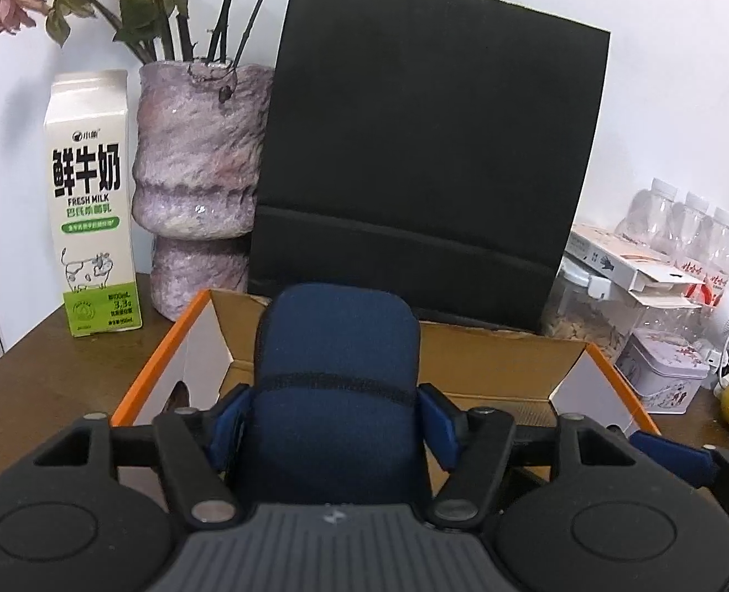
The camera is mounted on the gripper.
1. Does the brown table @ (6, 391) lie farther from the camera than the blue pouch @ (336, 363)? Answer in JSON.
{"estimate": true}
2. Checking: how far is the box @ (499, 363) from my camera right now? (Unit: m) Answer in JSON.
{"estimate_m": 0.33}
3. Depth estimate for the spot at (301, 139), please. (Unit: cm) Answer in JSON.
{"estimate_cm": 30}
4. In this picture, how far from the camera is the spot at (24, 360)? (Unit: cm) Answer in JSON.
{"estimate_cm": 27}
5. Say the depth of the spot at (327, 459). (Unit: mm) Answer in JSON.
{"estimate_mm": 115}
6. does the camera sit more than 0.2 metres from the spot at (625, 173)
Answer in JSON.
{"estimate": true}
